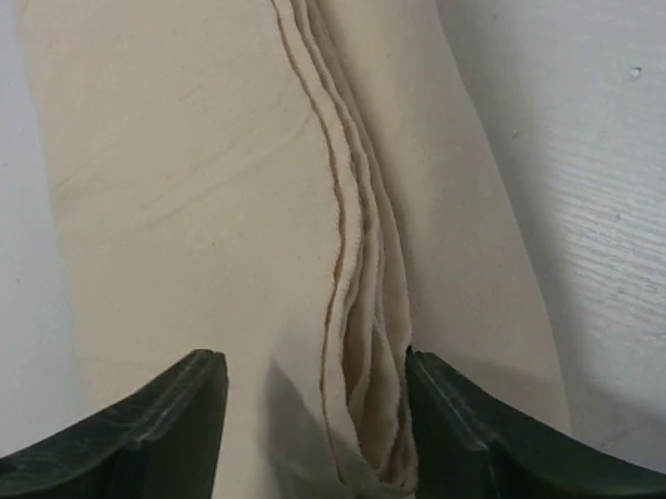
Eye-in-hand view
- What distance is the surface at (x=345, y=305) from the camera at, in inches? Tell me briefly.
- Estimated at 6.8 inches.
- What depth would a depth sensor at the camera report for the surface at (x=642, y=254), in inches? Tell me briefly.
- About 6.8 inches.
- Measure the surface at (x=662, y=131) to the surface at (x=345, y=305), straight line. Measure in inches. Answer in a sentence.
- I'd say 4.1 inches.
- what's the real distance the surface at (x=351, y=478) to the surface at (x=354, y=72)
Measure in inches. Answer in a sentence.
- I'd say 5.0 inches.
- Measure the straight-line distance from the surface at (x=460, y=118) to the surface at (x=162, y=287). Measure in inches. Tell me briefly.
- Best guess: 5.2 inches.
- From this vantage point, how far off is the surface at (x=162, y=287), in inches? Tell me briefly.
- 9.4 inches.
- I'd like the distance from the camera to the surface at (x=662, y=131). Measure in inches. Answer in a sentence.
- The camera is 6.8 inches from the surface at (x=662, y=131).
